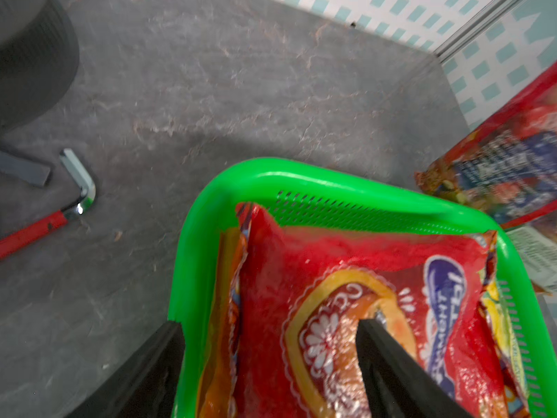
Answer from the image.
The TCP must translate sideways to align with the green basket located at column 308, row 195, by 34 mm to the right.
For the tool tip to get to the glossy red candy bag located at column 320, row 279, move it 27 mm to the right, 3 mm up and 26 mm forward.
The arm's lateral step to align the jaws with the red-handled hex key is 176 mm to the left.
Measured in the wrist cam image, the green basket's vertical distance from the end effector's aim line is 9 mm up.
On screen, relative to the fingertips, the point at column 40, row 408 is lower.
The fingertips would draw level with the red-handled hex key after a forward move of 73 mm.
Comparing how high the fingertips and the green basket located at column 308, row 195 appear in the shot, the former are lower.
